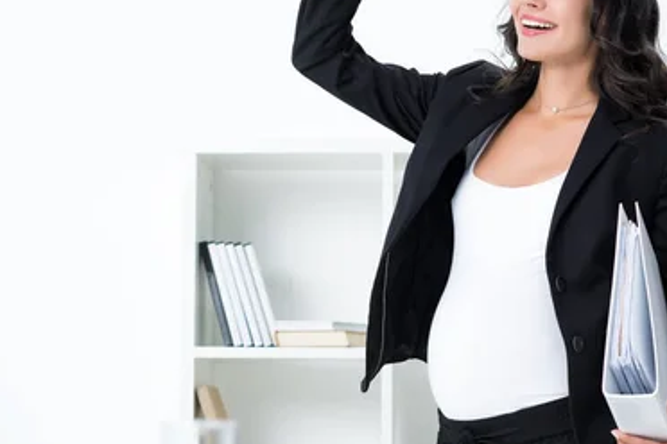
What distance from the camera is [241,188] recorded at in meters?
3.51

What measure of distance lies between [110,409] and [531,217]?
1.72 m

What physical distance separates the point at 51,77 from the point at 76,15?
16 cm

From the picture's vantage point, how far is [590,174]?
2.06 metres

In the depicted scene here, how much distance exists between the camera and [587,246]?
202 centimetres

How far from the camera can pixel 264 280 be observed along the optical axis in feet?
11.5

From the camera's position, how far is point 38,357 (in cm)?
357

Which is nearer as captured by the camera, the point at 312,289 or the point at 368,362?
the point at 368,362

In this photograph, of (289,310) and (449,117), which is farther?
(289,310)

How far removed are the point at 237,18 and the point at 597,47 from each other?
1.47 meters

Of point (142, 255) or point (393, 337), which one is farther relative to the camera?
point (142, 255)

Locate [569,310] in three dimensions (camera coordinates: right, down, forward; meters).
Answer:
(0.32, 0.12, 2.01)

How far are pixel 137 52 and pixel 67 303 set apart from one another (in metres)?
0.62

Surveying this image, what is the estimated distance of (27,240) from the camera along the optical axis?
3.58 m

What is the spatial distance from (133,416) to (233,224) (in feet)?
1.68

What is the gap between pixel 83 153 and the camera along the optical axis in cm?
356

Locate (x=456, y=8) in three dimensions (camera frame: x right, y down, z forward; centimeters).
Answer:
(29, -50, 348)

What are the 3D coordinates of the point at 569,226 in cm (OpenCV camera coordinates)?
(32, 1, 204)

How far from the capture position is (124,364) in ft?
11.6

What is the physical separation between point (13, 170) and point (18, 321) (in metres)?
0.36

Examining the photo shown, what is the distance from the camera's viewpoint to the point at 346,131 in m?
3.49
